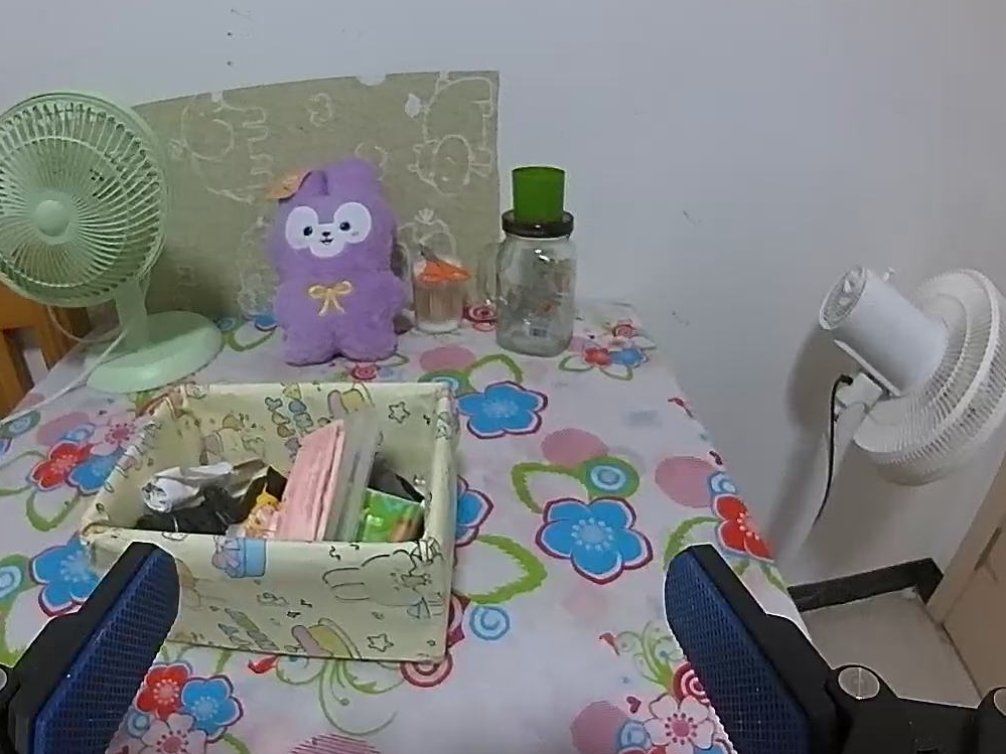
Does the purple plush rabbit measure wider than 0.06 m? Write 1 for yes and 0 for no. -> 1
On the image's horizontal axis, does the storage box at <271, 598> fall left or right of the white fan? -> Left
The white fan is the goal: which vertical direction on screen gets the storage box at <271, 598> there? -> Up
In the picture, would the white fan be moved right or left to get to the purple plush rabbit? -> Left
